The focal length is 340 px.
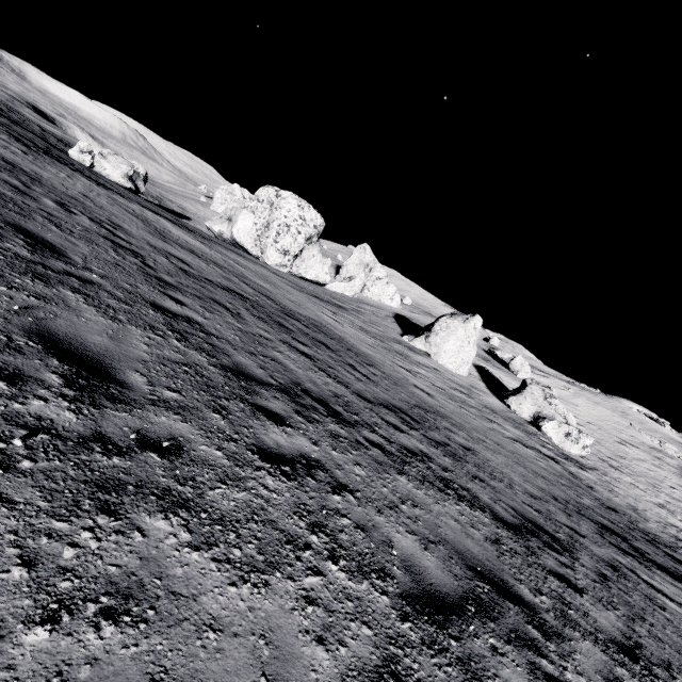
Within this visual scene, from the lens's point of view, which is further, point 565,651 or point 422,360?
point 422,360

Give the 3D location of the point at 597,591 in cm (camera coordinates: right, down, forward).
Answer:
(470, 460, 625)

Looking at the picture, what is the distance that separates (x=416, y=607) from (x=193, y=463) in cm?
249

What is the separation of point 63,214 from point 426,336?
2368cm

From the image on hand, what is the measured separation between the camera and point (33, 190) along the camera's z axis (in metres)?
9.29

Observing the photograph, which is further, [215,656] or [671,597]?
[671,597]

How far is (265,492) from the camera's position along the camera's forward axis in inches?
135

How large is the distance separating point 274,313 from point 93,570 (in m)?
11.0

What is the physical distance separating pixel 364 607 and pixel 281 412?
116 inches

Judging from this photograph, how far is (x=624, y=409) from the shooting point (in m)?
44.2

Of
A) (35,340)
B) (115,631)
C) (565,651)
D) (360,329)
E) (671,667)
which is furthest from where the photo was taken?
(360,329)

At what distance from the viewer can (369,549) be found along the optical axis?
357 centimetres

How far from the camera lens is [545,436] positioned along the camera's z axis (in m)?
21.8

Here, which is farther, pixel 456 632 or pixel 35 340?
pixel 35 340

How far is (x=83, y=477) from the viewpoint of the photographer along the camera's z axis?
2.43 metres

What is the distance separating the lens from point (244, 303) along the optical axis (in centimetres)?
1134

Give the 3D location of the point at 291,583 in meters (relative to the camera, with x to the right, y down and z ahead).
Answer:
(-0.38, 1.88, 2.64)

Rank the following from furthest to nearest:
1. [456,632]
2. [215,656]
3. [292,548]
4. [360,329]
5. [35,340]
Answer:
[360,329] > [35,340] > [456,632] > [292,548] > [215,656]

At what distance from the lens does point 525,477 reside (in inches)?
450

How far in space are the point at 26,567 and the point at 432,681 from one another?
2848mm

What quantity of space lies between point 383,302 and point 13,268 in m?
46.3

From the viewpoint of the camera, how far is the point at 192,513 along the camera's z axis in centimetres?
269

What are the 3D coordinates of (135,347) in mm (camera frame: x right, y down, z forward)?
(-2747, 93, 4566)
